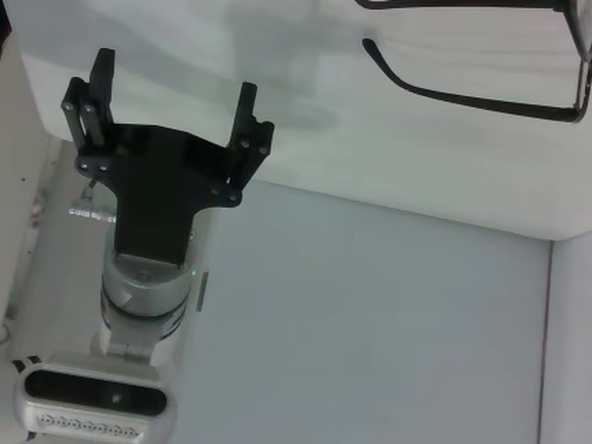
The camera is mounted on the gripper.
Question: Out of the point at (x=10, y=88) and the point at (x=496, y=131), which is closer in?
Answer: The point at (x=496, y=131)

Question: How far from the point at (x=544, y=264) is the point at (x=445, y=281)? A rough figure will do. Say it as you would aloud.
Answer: Twelve centimetres

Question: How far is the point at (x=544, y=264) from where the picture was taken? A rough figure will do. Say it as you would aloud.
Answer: Ninety-seven centimetres

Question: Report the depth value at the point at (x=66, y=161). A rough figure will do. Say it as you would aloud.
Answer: Two hundred thirty-four centimetres

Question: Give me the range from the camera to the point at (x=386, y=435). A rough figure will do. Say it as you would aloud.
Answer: Eighty-nine centimetres

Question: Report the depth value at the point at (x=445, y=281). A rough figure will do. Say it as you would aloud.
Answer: Ninety-four centimetres

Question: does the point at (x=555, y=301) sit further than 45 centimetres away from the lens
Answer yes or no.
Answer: Yes

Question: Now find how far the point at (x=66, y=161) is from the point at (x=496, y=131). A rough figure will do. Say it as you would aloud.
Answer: One hundred eighty-five centimetres

